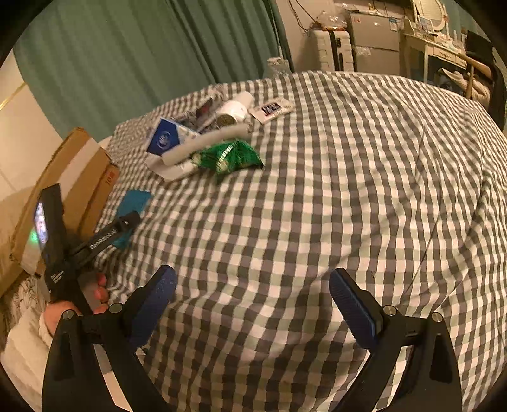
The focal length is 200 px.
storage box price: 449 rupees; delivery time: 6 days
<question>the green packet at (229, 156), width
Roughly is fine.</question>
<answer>3 cm.</answer>
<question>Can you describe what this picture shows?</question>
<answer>Black gripper jaws are in front of a bed with a checked cover and a small group of packets and other items on it, while a hand holds a black device at the left and furniture and a suitcase stand in the background.</answer>
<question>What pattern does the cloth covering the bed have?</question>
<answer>It has a black and white checked pattern.</answer>
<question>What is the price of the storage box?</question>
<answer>449 rupees</answer>
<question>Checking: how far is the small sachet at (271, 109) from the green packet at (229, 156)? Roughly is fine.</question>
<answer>14 cm.</answer>
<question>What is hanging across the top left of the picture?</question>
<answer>A green curtain</answer>
